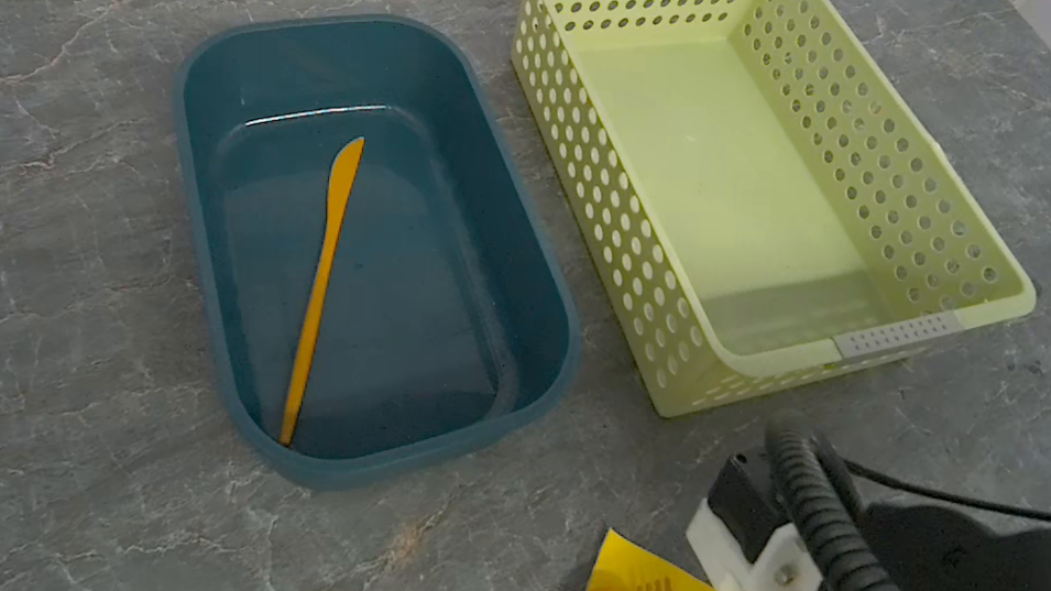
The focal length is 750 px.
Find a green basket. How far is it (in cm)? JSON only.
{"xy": [796, 247], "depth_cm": 49.5}
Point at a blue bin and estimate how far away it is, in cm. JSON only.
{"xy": [450, 325], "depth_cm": 41.0}
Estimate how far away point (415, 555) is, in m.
0.348
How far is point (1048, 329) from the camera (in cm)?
50.8
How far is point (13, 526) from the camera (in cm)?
32.2
